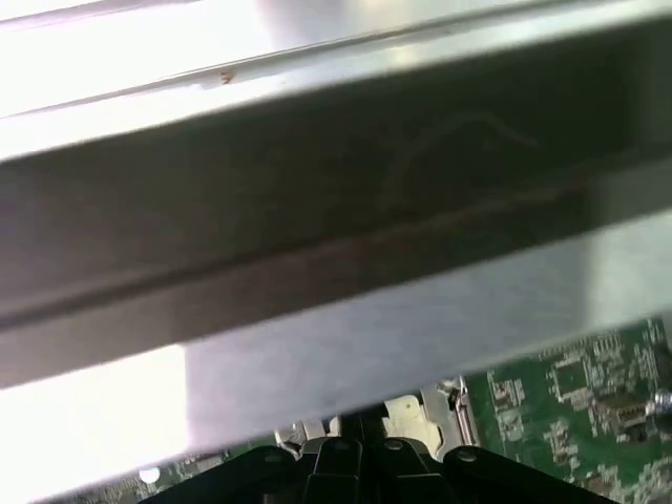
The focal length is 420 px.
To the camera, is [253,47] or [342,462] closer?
[342,462]

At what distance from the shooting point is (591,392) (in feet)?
0.628

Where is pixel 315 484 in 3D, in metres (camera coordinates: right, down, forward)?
(-0.005, 0.052, 0.093)

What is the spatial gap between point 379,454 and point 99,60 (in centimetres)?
20.2

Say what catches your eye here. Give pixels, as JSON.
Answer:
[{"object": "case wall", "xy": [336, 210]}]

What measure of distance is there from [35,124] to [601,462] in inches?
12.05

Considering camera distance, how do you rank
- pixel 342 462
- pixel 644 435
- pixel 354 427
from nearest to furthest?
pixel 342 462
pixel 354 427
pixel 644 435

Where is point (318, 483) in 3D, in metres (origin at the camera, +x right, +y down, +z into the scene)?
(-0.004, 0.052, 0.094)

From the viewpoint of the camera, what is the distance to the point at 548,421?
7.45 inches

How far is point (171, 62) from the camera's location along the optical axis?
0.621 ft

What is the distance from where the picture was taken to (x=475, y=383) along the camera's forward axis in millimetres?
184

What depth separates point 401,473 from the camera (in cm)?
10.1

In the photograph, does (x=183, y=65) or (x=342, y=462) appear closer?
(x=342, y=462)

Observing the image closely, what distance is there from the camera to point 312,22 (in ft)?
0.632

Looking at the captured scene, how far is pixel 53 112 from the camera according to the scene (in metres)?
0.190

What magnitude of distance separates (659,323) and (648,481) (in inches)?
2.97

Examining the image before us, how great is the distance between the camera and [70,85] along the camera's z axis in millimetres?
189
